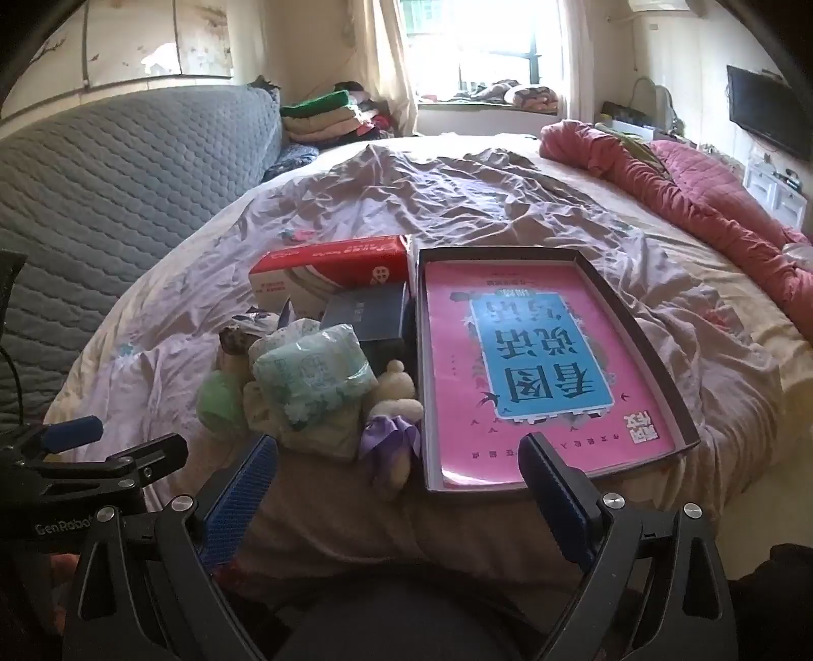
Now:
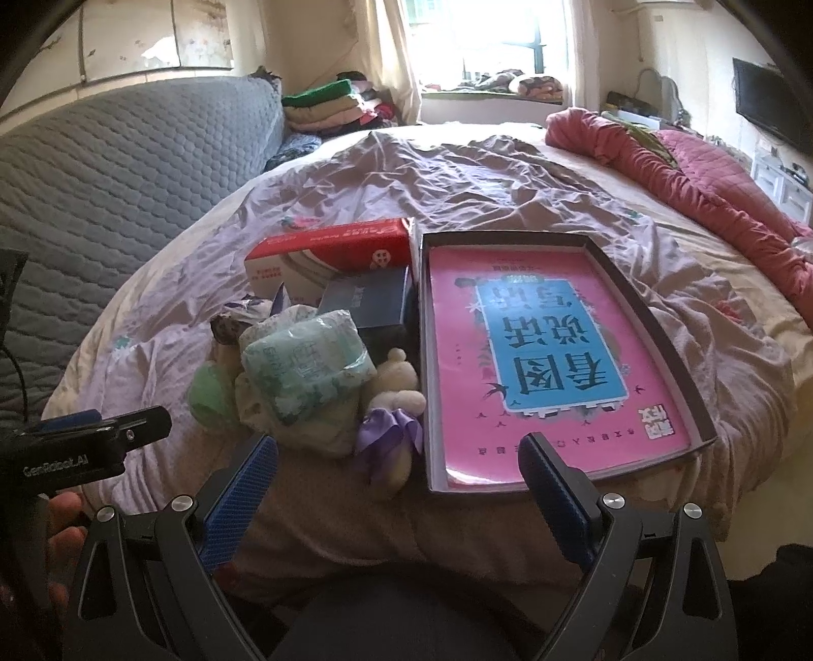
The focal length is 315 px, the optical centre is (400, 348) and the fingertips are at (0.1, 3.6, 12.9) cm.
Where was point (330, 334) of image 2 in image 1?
[335, 347]
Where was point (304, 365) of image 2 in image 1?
[311, 375]
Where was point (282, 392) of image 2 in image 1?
[291, 400]
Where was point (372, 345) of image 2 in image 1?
[373, 357]
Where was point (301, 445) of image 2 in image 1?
[309, 450]
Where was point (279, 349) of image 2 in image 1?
[288, 361]
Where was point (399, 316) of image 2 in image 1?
[398, 330]
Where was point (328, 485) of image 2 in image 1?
[334, 487]
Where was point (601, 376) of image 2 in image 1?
[588, 384]
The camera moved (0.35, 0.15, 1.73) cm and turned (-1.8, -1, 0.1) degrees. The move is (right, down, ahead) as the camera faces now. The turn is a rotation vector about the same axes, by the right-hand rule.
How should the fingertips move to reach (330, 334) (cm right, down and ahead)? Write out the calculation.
Same point in image 1: (335, 347)
Lens distortion: small
With the camera's turn undone = (335, 347) rotated by (1.8, 1, -0.1) degrees = (341, 337)
Parallax in x = 341 − 330 = 11 px
Pixels from centre = 341 − 400 = -59 px
Depth = (focal length × move right − pixels from centre × move ahead) ÷ parallax = (315 × 0.35 − (-59) × 1.73) ÷ 11 = (110.25 − (-102.07)) ÷ 11 = 212.32 ÷ 11 = 19.3 cm
Right of the camera = (x − centre x) × depth ÷ focal length = (330 − 400) × 19.3 ÷ 315 = -4.3 cm
Down from the camera = (y − centre y) × depth ÷ focal length = (334 − 348) × 19.3 ÷ 315 = -0.9 cm
Offset = (right, down, depth) − fingertips = (-4.3, -0.9, 19.3) − (0.1, 3.6, 12.9) = (-4.4, -4.5, 6.4) cm
Between the fingers? no
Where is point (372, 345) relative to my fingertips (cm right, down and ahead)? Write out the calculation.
Same point in image 1: (373, 357)
Lens distortion: small
With the camera's turn undone = (373, 357) rotated by (1.8, 1, -0.1) degrees = (379, 347)
Parallax in x = 379 − 372 = 7 px, too small to triangulate
Depth ≈ 23.2 cm
Right of the camera = (x − centre x) × depth ÷ focal length = (372 − 400) × 23.2 ÷ 315 = -2.1 cm
Down from the camera = (y − centre y) × depth ÷ focal length = (345 − 348) × 23.2 ÷ 315 = -0.2 cm
Offset = (right, down, depth) − fingertips = (-2.1, -0.2, 23.2) − (0.1, 3.6, 12.9) = (-2.2, -3.8, 10.3) cm
Between the fingers? no
